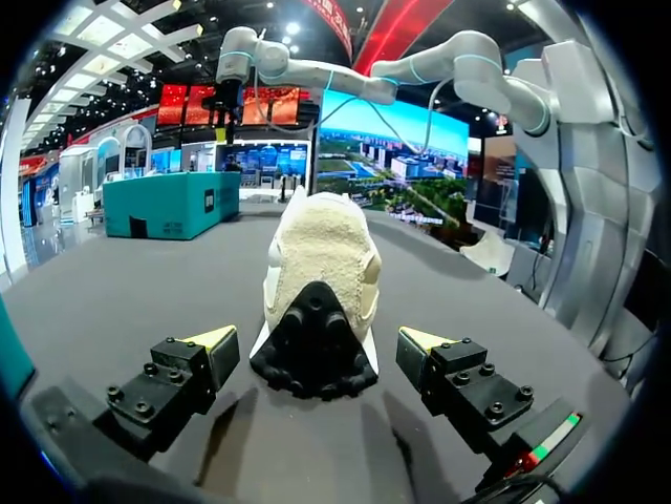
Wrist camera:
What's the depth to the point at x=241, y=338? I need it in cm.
16.8 cm.
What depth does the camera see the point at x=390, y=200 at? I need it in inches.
91.9 in.
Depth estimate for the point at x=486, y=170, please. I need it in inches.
152.2 in.
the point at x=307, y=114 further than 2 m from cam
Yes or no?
Yes.
